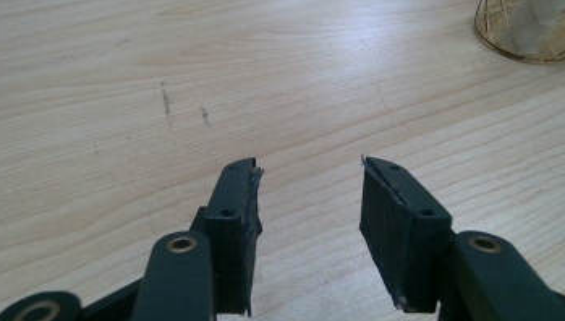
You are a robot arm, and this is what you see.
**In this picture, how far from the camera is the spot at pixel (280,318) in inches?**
5.6 in

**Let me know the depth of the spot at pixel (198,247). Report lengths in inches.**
2.8 in

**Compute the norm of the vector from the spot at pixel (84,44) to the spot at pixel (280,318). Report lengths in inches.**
9.1 in

